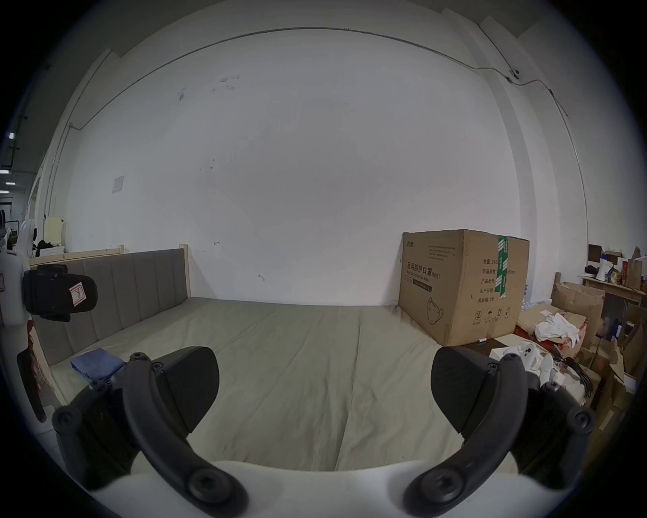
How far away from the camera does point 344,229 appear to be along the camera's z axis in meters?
1.194

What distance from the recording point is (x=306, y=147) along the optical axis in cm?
113.5

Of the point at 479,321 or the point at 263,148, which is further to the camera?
the point at 263,148

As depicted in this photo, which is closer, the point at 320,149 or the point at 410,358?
the point at 410,358

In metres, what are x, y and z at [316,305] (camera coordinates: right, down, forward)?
(-0.045, 0.296, 1.196)

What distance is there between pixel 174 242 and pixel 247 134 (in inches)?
38.47

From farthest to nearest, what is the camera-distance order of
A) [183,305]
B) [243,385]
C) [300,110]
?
[300,110]
[183,305]
[243,385]

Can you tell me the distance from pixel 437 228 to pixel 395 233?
13.54 inches

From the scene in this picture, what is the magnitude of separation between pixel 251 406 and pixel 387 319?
0.827 metres

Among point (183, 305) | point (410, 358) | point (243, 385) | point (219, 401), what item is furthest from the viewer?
point (183, 305)

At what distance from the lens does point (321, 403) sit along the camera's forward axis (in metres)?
0.404

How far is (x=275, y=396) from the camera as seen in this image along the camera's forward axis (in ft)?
1.369

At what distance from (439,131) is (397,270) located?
1.188 m

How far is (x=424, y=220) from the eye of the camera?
1194 millimetres

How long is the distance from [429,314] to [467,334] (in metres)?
0.225

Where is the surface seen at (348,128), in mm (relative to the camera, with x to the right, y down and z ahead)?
(178, -906, 1124)

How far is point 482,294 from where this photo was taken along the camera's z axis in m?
0.621

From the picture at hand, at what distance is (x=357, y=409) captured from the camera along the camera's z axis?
382 mm

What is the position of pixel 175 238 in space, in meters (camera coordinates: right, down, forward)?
(-1.134, -0.155, 1.175)

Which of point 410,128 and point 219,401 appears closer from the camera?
point 219,401

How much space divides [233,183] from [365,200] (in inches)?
35.24

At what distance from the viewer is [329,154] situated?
114.2 centimetres

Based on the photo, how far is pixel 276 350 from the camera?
657 mm
